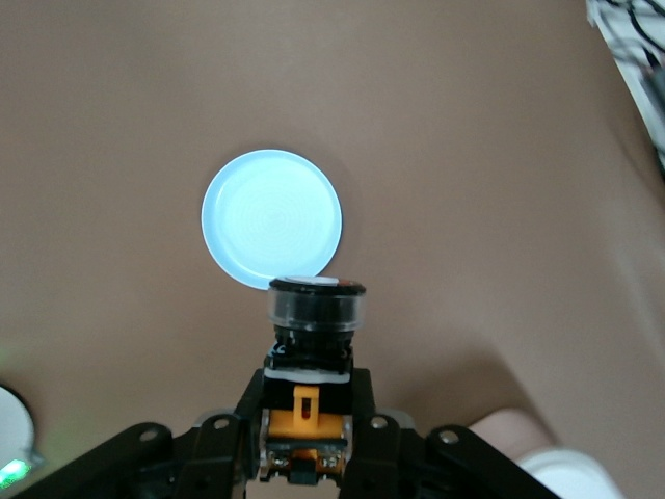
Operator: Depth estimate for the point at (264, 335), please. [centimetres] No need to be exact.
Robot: 58cm or so.
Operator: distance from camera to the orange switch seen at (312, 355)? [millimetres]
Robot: It's about 133mm away.
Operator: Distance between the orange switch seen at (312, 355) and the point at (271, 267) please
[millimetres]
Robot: Around 430mm, point to point.
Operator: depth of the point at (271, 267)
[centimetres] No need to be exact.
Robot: Depth: 55cm.
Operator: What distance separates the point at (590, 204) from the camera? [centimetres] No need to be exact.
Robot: 54cm from the camera.
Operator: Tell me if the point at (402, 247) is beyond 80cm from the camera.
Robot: No.
